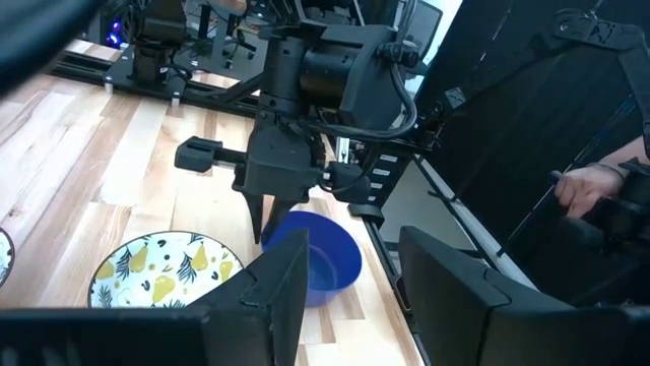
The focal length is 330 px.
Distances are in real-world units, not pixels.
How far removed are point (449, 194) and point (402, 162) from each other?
2120 mm

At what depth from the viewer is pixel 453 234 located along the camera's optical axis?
91.26 inches

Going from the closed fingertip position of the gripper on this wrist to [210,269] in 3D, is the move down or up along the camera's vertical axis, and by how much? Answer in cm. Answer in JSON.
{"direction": "down", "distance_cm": 6.3}

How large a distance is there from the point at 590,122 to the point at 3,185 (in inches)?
94.55

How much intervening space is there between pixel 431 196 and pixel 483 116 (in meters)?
0.734

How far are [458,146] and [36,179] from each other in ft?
9.141

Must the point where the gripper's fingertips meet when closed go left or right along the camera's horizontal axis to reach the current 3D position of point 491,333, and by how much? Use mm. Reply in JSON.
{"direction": "right", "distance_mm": 19}

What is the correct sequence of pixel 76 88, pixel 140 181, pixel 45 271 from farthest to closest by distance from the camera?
pixel 76 88, pixel 140 181, pixel 45 271

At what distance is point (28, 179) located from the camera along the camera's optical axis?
37.0 centimetres

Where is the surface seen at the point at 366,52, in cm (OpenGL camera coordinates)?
(2.6, 9.1, -22.3)

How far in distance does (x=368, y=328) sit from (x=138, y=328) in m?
0.369

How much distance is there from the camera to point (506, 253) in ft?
7.553

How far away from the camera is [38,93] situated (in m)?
0.501

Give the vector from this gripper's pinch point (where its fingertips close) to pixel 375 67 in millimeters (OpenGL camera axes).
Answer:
(24, 102, -121)

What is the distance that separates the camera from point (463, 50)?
8.826 feet

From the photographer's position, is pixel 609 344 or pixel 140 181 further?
pixel 140 181

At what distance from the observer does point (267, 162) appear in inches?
10.02

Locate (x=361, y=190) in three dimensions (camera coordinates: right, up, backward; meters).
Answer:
(0.034, -0.005, -0.330)

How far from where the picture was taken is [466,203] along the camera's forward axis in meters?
2.641

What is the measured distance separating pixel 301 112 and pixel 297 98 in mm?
12

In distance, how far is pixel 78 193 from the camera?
0.378 m

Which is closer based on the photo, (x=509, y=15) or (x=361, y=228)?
(x=361, y=228)

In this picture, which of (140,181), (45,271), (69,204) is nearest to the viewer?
(45,271)

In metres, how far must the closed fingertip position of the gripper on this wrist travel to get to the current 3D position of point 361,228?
0.409

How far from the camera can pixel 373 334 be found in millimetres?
365

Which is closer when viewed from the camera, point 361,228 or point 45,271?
point 45,271

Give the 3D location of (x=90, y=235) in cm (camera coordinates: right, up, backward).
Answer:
(-24.7, -5.2, -34.0)
